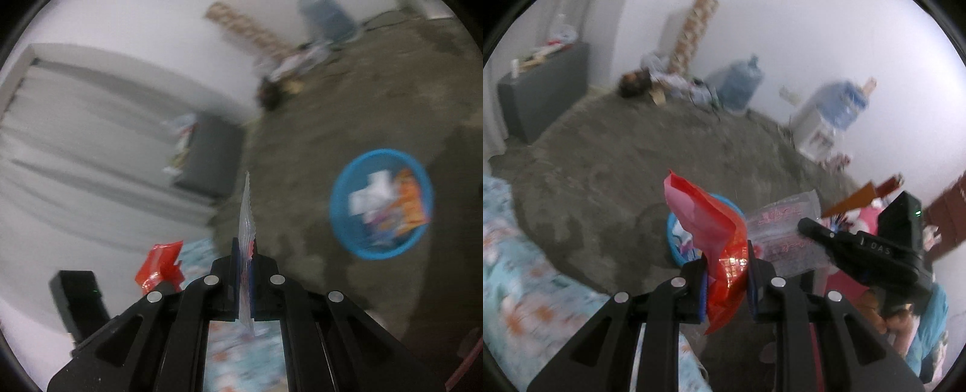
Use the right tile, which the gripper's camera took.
The crumpled red wrapper at 712,229 and pixel 712,74 sit about 59.3 in from each other.
The white dispenser at 818,127 and the grey concrete floor at 652,157 are 45.1 in apart.
The blue basket at 672,238 lies at roughly 20.3 in from the camera.
Of the grey concrete floor at 652,157 and the white dispenser at 818,127, the lower depth value goes to the grey concrete floor.
The image puts pixel 606,179 at a depth of 26.1 in.
Of pixel 692,103 and the crumpled red wrapper at 712,229, the camera is closer to the crumpled red wrapper at 712,229.
